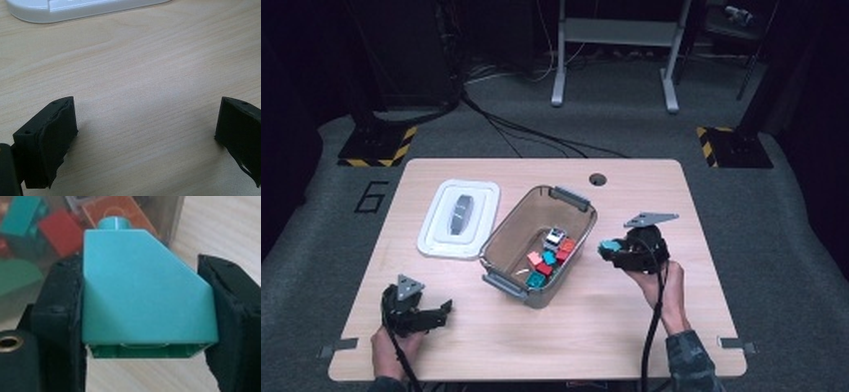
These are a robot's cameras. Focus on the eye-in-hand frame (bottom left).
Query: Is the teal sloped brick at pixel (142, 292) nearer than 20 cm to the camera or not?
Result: Yep.
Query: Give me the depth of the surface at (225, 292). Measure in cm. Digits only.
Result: 8.6
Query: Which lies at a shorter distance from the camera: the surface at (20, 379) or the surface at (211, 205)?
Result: surface at (20, 379)
